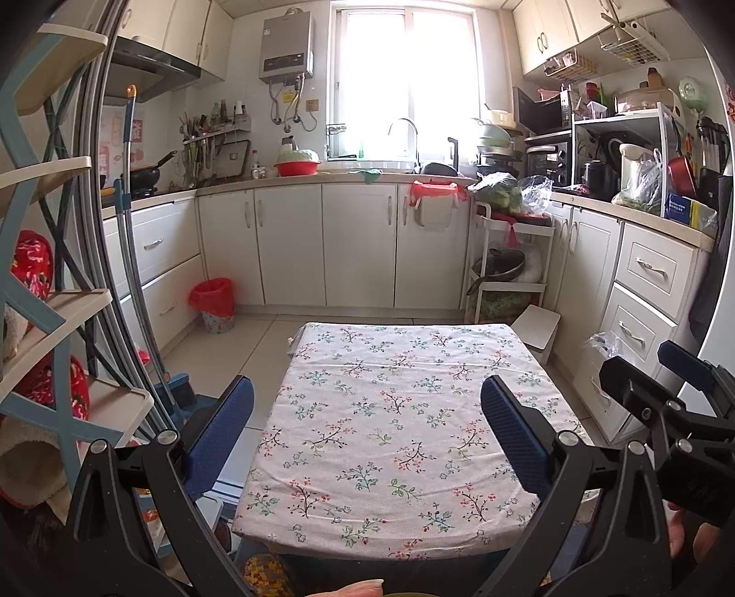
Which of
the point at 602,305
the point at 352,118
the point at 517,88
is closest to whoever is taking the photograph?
the point at 602,305

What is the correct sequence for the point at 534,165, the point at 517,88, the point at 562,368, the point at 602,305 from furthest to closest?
the point at 534,165 > the point at 517,88 > the point at 562,368 > the point at 602,305

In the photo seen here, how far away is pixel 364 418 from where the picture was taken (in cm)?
40.1

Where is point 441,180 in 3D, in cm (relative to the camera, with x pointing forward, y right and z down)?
(122.5, 35.7, -56.0)

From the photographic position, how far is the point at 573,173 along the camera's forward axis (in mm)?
1041

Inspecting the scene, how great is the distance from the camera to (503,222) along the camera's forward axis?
1050mm

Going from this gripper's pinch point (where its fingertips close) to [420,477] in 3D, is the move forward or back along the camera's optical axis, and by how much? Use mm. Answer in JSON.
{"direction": "forward", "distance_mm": 168}

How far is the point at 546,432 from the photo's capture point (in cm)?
6.8

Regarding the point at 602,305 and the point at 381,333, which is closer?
the point at 381,333

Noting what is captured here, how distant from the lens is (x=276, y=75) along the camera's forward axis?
4.393ft

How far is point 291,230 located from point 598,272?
141.5cm

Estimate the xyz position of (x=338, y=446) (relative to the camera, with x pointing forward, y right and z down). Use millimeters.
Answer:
(349, -37, 203)

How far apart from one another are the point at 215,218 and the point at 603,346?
1.88 m

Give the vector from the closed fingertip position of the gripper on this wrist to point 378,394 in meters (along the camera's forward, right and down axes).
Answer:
(0.322, 0.022, 0.124)

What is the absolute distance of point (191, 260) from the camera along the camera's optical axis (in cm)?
134.2

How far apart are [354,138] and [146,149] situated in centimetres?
148.0

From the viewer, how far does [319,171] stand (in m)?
1.62

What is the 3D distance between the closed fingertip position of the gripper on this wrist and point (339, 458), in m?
0.27

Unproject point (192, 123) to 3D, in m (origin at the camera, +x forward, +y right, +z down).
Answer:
(1.472, -1.259, -1.268)

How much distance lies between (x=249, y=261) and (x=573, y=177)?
70.64 inches

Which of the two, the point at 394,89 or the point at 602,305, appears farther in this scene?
the point at 394,89

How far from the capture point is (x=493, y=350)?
1.826 feet

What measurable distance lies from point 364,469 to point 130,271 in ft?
2.21

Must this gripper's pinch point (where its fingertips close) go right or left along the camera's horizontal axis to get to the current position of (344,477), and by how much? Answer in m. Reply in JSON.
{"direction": "left", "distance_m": 0.026}

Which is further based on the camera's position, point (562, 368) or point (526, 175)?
point (526, 175)

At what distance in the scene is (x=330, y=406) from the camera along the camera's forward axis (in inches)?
16.69

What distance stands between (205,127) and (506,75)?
217.2 cm
